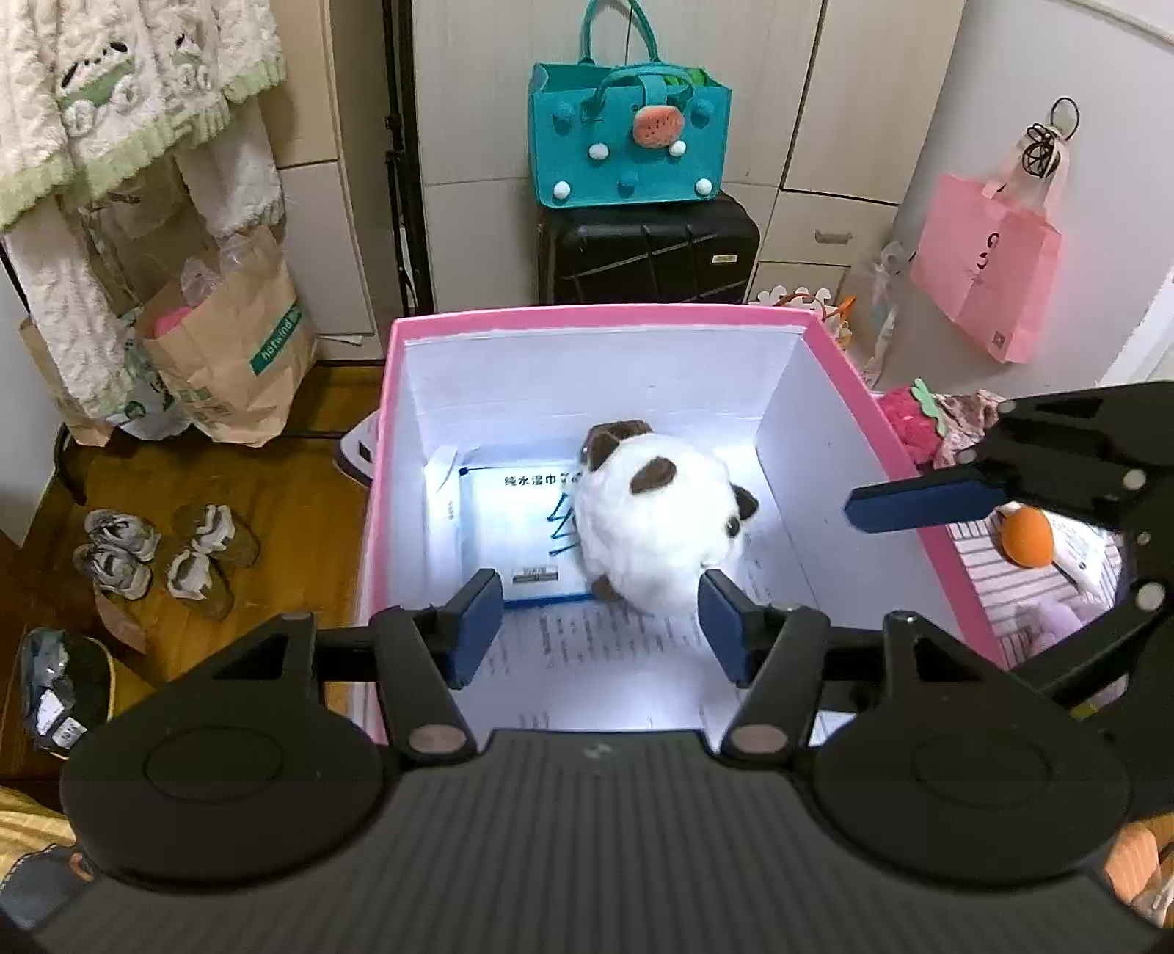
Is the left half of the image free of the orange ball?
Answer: yes
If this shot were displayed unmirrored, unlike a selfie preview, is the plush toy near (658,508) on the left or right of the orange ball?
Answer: left
